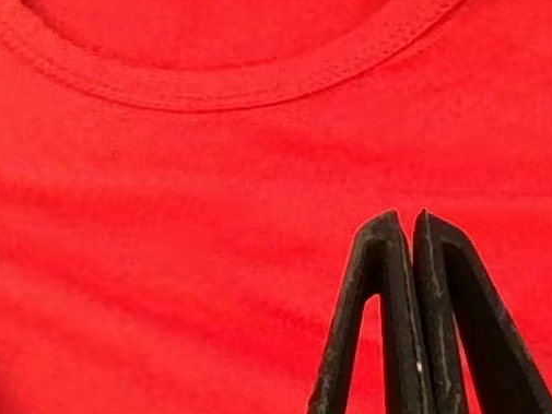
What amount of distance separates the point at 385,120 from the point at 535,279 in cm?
6.3

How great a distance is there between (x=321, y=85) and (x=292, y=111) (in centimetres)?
1.2

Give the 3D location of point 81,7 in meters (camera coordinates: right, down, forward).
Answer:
(-0.061, -0.063, 0.234)

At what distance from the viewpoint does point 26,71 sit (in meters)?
0.228

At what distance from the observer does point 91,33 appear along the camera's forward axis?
23.2 centimetres

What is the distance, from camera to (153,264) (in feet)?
0.691

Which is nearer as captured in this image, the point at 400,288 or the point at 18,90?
the point at 400,288

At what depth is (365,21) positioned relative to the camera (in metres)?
0.212

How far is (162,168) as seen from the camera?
21.6 centimetres

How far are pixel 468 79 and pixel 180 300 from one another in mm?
106

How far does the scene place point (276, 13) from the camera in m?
0.221

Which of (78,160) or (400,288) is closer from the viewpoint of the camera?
(400,288)

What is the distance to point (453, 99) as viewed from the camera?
203mm

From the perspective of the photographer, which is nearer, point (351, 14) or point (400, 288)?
point (400, 288)

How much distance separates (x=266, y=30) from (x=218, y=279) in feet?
0.255

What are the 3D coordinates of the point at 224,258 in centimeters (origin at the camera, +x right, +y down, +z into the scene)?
(-1.4, 1.5, 20.9)

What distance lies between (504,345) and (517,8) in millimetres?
138

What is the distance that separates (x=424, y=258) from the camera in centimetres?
10.7

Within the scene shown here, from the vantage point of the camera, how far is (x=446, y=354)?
0.090m

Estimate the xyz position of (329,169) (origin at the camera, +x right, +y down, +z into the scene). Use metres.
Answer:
(0.016, -0.011, 0.209)

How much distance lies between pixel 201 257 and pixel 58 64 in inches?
2.97
